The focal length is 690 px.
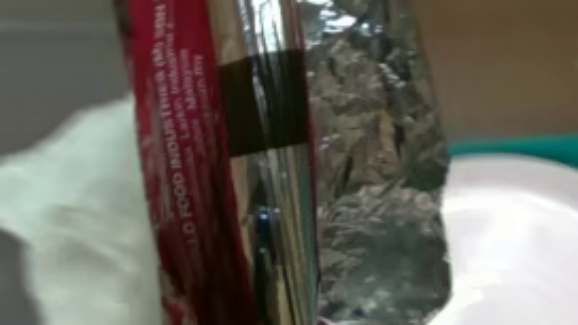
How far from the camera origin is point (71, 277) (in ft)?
0.91

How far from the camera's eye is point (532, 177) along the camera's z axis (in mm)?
280

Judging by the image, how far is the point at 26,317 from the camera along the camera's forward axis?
0.943ft

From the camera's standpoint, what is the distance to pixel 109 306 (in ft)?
0.90

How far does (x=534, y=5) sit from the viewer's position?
1.028ft

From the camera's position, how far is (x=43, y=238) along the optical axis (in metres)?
0.29

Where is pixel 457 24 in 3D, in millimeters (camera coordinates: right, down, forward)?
(77, -63, 313)

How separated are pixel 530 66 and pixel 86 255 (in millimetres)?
208

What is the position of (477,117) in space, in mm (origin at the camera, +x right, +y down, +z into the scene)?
(83, -20, 303)

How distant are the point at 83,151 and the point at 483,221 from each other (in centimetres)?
16.9

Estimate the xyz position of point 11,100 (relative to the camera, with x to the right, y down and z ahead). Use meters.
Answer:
(-0.125, -0.028, 0.311)

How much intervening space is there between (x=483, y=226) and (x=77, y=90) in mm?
186

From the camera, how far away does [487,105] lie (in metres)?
0.30

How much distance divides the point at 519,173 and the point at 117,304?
169 mm

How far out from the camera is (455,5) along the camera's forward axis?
315 mm

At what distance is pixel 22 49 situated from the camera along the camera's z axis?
31.5cm
